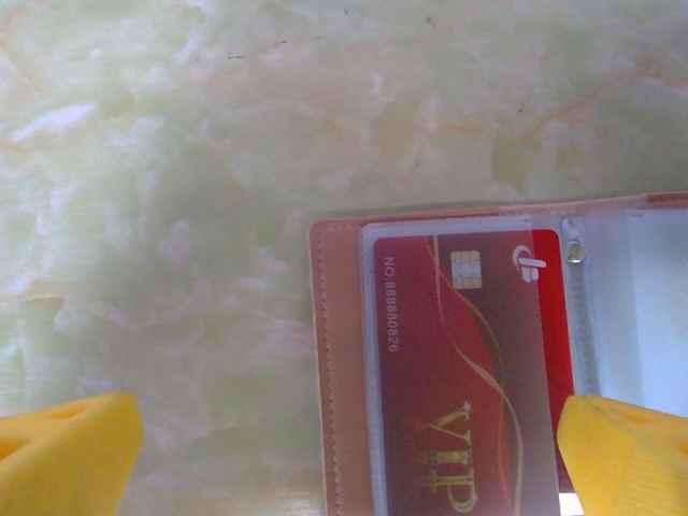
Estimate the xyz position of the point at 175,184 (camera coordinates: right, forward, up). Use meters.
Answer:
(-0.056, 0.140, 0.024)

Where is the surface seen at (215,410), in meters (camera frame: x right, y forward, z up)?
(-0.040, 0.131, -0.047)

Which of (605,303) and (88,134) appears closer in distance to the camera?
(605,303)

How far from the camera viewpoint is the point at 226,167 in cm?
14.0

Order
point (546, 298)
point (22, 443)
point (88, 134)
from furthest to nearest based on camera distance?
point (88, 134) → point (546, 298) → point (22, 443)

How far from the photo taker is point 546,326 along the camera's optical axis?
0.120m

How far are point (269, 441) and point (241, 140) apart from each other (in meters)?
0.097

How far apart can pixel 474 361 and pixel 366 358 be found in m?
0.031

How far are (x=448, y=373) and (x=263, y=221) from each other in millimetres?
73

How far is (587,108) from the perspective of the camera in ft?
0.448

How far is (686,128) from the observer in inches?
5.29

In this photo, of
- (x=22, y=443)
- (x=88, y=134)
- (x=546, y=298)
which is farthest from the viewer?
(x=88, y=134)

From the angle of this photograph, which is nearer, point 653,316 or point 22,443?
point 22,443

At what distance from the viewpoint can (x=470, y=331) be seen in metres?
0.120

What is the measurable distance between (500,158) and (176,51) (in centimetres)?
11.6

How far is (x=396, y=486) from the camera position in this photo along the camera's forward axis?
0.120 meters

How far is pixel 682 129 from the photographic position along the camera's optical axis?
134 millimetres

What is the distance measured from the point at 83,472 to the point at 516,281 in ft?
0.367

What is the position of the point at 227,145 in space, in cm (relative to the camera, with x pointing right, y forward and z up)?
(-3.9, 14.0, 3.7)

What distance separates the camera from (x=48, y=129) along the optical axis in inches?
5.67

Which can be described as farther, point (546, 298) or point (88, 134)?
point (88, 134)

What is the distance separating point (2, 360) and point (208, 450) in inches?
2.90

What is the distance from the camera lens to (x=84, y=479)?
76mm
